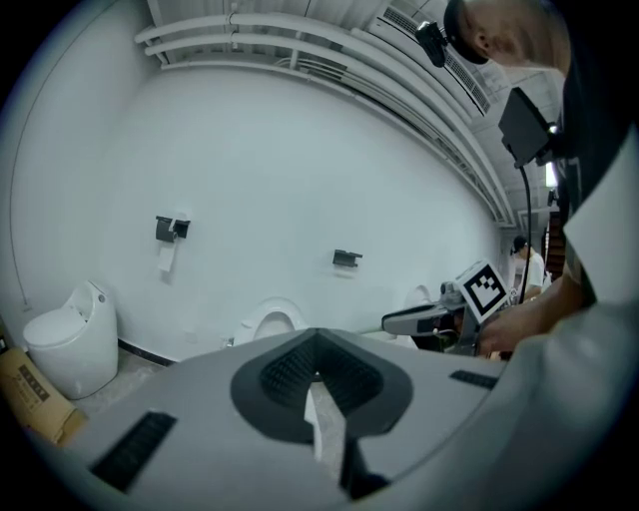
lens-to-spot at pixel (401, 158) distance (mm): 1234
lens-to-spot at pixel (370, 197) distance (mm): 1129
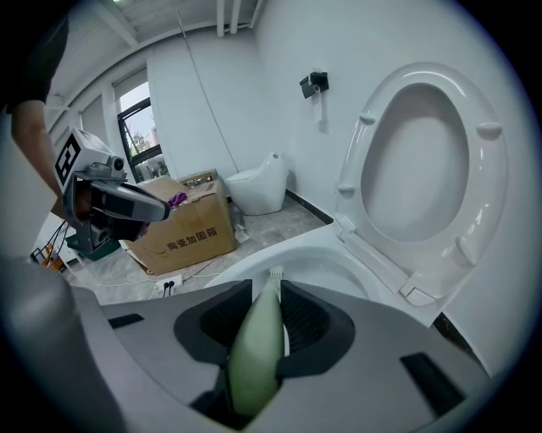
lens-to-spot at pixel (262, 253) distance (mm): 347
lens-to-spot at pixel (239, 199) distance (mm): 1337
